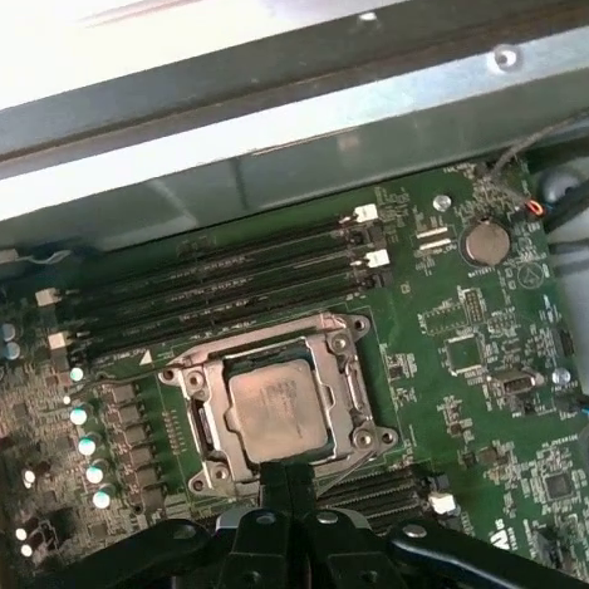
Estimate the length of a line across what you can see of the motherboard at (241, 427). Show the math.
Physical size: about 27.9 cm
Opposite edges: (4, 474), (572, 364)
Size in the image = sqrt((572 - 4)^2 + (474 - 364)^2) = 579 px
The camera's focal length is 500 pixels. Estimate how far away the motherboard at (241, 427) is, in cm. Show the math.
Depth = focal length * physical size / size in the image = 500 * 27.9 / 579 = 24.1 cm
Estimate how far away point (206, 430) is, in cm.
23.4
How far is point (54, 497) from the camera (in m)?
0.240
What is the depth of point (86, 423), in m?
0.240
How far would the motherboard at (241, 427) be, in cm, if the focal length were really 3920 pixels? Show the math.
Depth = focal length * physical size / size in the image = 3920 * 27.9 / 579 = 188.9 cm
